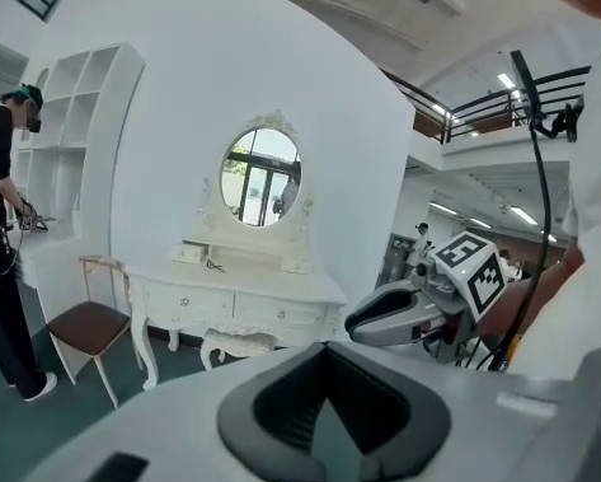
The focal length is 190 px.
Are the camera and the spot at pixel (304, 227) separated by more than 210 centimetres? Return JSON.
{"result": false}
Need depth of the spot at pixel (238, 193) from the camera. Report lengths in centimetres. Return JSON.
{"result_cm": 119.0}
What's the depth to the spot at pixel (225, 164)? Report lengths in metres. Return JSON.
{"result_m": 1.133}
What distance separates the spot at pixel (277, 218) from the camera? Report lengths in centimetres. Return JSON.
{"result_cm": 125.9}
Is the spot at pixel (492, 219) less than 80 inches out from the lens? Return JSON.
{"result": false}
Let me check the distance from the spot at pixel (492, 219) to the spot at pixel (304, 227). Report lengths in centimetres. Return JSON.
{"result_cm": 689.3}
